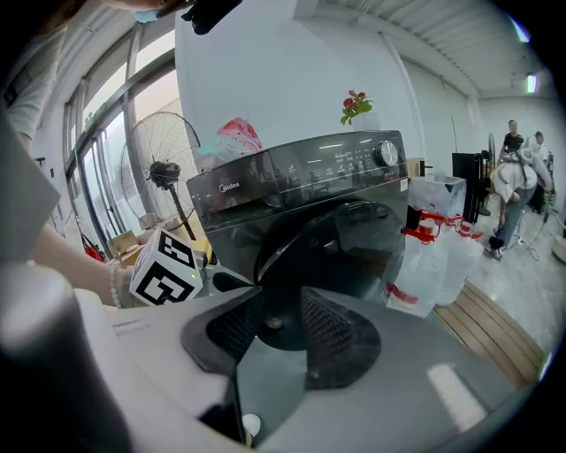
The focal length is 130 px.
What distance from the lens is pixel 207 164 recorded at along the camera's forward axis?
30.9 centimetres

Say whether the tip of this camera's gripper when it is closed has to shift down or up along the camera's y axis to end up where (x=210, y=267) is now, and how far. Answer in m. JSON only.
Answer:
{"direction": "down", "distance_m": 0.025}

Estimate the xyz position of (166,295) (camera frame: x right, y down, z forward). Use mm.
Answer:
(-124, 79, 107)

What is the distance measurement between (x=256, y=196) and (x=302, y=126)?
711mm

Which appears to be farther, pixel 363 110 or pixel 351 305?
pixel 363 110

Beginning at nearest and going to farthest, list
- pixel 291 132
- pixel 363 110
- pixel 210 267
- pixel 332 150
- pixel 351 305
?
pixel 351 305, pixel 210 267, pixel 332 150, pixel 363 110, pixel 291 132

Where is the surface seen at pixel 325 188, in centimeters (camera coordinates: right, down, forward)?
(9.4, -7.4, 27.8)

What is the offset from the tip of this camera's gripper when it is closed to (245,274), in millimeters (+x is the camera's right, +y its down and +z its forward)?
(-94, 91, 245)

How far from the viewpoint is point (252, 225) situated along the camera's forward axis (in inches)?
11.70

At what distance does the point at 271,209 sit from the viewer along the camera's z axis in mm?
287

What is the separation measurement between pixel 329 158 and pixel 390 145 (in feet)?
0.57

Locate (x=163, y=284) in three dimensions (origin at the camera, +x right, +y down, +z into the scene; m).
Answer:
(-0.123, 0.064, 0.104)

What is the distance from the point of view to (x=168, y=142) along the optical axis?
2.236ft

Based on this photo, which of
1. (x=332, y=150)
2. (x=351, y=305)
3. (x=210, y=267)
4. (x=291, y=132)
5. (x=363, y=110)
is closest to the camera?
(x=351, y=305)

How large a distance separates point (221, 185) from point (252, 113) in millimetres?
796

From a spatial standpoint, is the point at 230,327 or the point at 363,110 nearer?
the point at 230,327

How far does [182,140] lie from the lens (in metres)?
0.77

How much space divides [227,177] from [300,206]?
0.17 meters

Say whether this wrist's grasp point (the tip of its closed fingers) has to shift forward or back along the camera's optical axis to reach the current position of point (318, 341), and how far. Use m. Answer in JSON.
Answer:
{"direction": "back", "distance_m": 0.034}

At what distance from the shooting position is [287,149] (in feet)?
0.82

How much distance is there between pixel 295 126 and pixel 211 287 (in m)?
0.89

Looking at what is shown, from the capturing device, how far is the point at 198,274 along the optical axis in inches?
5.40

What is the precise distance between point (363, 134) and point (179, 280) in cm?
42.3

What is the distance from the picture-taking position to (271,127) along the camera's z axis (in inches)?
27.67

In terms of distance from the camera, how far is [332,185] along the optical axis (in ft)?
0.91

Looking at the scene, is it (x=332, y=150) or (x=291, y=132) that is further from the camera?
(x=291, y=132)

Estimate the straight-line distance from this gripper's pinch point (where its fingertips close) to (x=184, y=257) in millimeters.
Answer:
119
